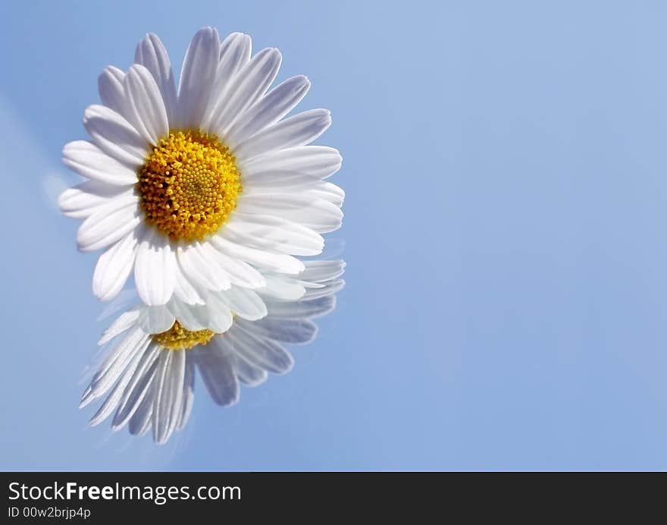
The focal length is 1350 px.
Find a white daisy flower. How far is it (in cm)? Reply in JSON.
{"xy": [200, 173], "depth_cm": 18.2}
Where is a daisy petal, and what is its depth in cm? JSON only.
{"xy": [295, 210], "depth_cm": 19.4}
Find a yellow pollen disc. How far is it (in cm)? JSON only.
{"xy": [189, 185], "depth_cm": 17.9}
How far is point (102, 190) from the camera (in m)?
0.170
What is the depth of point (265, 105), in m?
0.191
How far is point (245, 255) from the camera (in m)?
0.187
